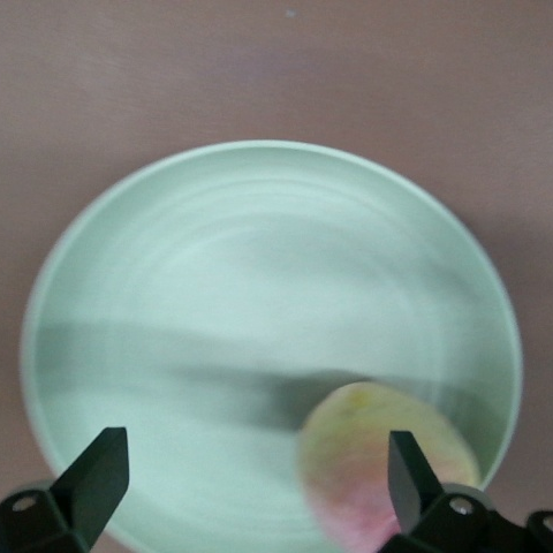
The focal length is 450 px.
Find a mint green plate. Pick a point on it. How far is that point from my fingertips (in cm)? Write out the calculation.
Where the fingertips would meet: pixel (262, 440), depth ≈ 16.4 cm
Mint green plate: pixel (244, 279), depth ≈ 21.7 cm
Forward = object depth − fingertip depth = 21.7 − 16.4 = 5.3 cm
Right of the fingertips ≈ -1.2 cm
Down from the fingertips ≈ -5.9 cm
Total distance = √(forward² + right² + down²) = √(5.3² + (-1.2)² + (-5.9)²) = 8.0 cm
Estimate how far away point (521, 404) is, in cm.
23.5
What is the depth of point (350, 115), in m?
0.202
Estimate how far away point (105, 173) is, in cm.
21.1
